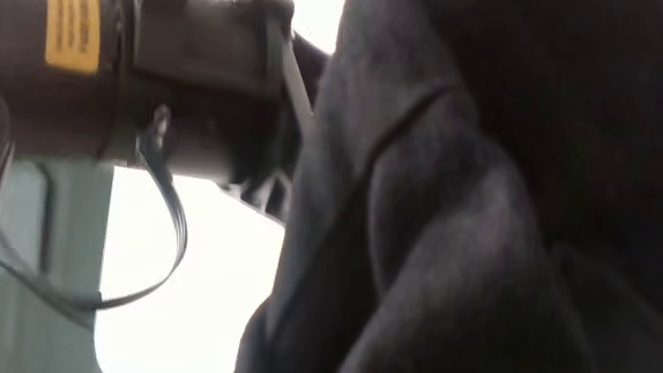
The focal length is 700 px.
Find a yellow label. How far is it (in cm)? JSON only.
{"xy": [73, 30], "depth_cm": 20.5}
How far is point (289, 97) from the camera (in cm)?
23.5
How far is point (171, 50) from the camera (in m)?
0.22
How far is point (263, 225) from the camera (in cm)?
40.4
